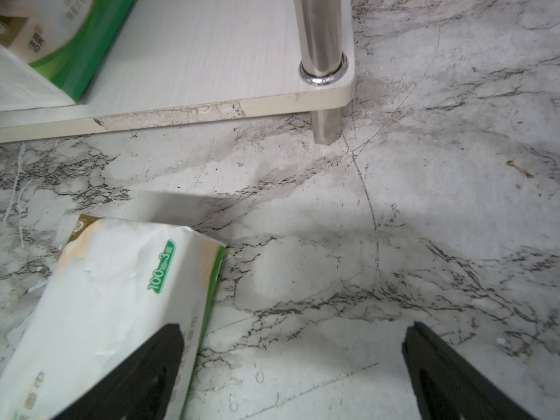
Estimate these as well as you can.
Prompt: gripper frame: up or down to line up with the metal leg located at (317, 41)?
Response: Up

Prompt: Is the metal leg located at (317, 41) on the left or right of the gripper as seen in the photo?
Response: Right

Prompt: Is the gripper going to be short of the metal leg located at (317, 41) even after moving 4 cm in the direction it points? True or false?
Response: True

